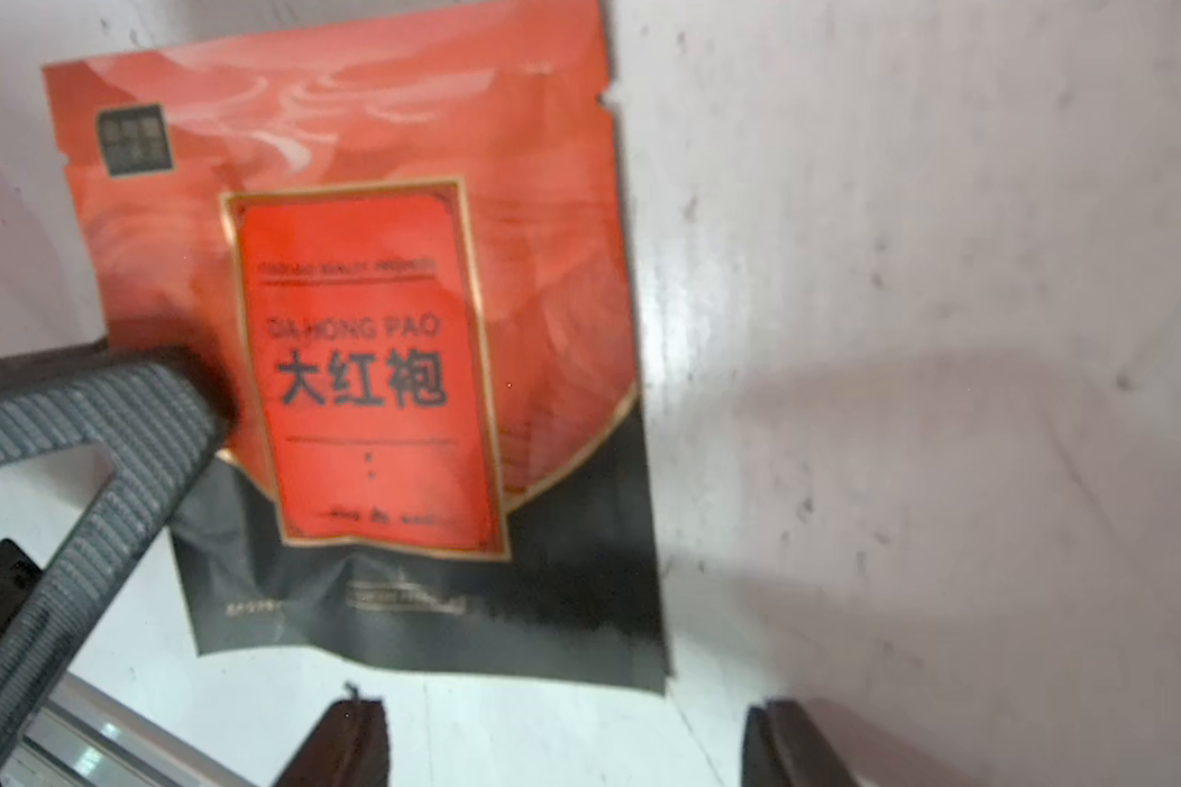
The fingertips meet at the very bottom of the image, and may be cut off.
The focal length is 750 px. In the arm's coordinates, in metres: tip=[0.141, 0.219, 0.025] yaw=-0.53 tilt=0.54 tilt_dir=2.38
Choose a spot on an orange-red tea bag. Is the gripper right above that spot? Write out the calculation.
Orange-red tea bag: at (371, 366)
Spot straight below the gripper: (642, 655)
Offset right in the image ≈ -0.041 m
Offset up in the image ≈ 0.036 m
Image right, in the arm's axes = (cos(yaw), sin(yaw)) = (cos(-0.53), sin(-0.53)) = (0.863, -0.506)
Image up, in the arm's axes = (-sin(yaw), cos(yaw)) = (0.506, 0.863)
Move = offset right * image right + offset up * image up = -0.041 * (0.863, -0.506) + 0.036 * (0.506, 0.863) = (-0.017, 0.052) m
Goal = tip + move = (0.141, 0.219) + (-0.017, 0.052) = (0.124, 0.271) m
Length of the move = sqrt((-0.017)^2 + 0.052^2) = 0.055 m
Lined up (within 0.02 m)? 0.055 >= 0.02, so no
